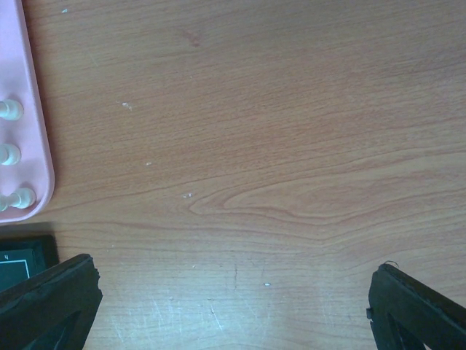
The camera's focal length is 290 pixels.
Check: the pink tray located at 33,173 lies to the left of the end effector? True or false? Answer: true
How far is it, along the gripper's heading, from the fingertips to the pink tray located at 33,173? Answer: ~13.0cm
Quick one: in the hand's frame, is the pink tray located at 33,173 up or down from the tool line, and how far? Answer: 2.5cm down
